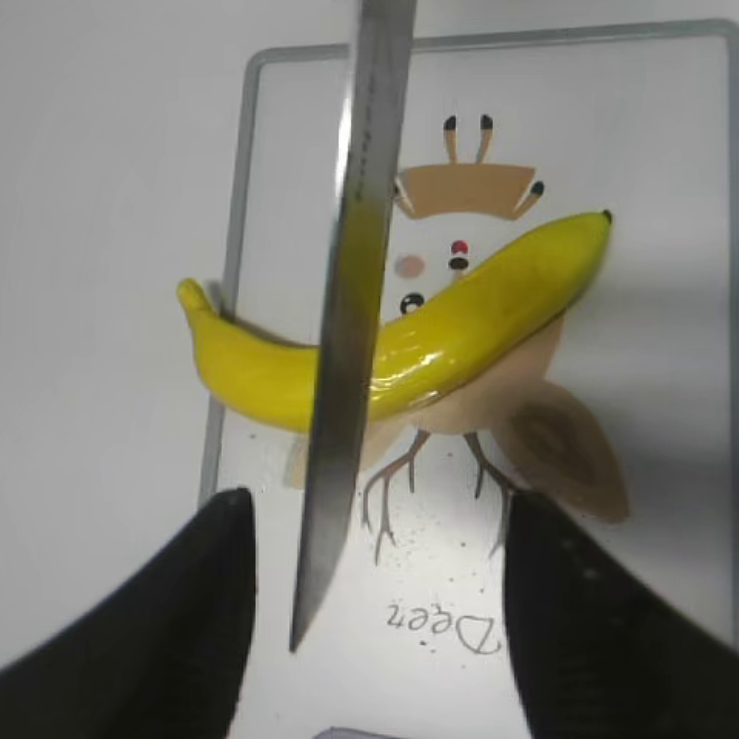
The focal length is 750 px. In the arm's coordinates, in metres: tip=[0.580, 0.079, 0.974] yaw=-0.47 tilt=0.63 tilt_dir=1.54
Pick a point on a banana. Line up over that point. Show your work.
Banana: pixel (438, 347)
Where the gripper would land: (514, 525)
Offset right in the picture: about -0.021 m
Offset up in the picture: about 0.064 m
Picture right, in the arm's axes = (cos(yaw), sin(yaw)) = (cos(-0.47), sin(-0.47)) = (0.892, -0.453)
Picture up, in the arm's axes = (-sin(yaw), cos(yaw)) = (0.453, 0.892)
Move = offset right * picture right + offset up * picture up = -0.021 * (0.892, -0.453) + 0.064 * (0.453, 0.892) = (0.010, 0.067) m
Goal = tip + move = (0.580, 0.079) + (0.010, 0.067) = (0.590, 0.146) m
Length of the move = sqrt(0.010^2 + 0.067^2) = 0.068 m
Lined up before moving (within 0.02 m)? 0.068 >= 0.02, so no
